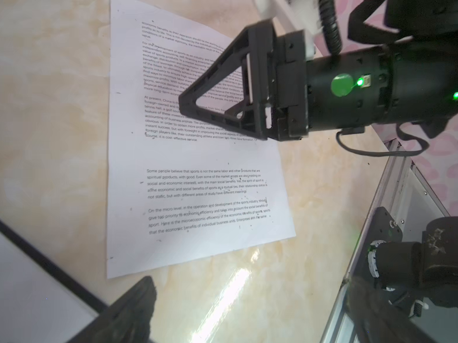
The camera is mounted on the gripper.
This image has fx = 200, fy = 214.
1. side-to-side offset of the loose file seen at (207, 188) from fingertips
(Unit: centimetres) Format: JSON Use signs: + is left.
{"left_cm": 4.6}
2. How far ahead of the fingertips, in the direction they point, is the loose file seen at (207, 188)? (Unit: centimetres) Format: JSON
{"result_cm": 13.6}
